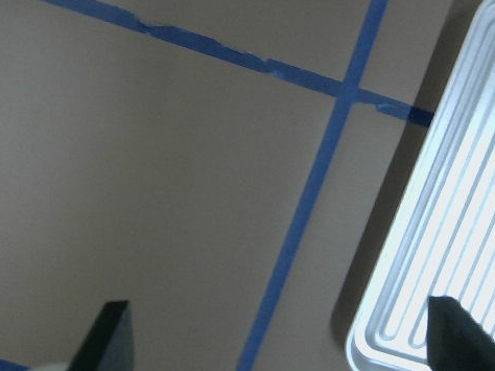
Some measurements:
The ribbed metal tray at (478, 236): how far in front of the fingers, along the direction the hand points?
about 5.6 inches

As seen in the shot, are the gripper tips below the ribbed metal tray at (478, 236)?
yes

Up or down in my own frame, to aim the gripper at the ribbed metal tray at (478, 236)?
down

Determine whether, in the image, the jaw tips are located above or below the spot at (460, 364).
above

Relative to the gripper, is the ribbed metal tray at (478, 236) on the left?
no

